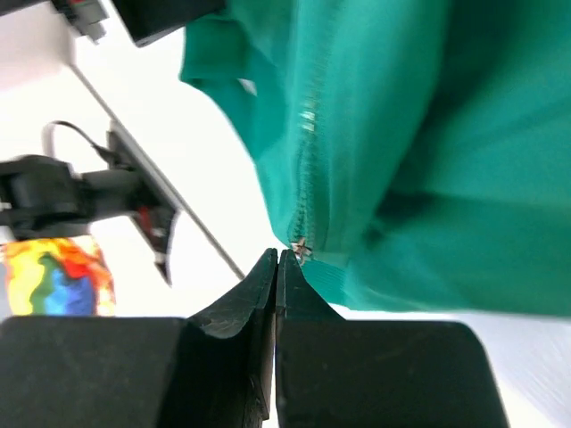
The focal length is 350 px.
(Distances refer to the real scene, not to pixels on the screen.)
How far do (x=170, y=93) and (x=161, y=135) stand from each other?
0.057 meters

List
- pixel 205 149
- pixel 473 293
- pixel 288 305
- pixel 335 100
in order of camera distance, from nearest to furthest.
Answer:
pixel 288 305, pixel 335 100, pixel 473 293, pixel 205 149

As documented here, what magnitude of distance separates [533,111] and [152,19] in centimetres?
22.4

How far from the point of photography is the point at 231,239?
33.2 centimetres

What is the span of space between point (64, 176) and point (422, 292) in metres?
0.380

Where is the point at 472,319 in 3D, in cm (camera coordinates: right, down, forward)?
(9.3, 5.6, 18.0)

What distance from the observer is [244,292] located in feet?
0.311

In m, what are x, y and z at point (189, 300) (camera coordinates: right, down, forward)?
(-0.128, 0.109, 0.432)

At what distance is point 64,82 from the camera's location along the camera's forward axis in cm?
59.1

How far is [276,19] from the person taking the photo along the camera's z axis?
0.709 feet

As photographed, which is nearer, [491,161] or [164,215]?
[491,161]

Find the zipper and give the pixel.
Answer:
(308,160)

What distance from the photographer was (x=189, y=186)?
36.8 centimetres

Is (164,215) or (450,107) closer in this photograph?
(450,107)

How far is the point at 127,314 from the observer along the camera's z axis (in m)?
0.661

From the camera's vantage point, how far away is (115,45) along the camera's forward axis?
0.428 metres

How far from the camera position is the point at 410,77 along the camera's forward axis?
13.0cm

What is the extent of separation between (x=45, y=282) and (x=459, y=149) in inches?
30.87
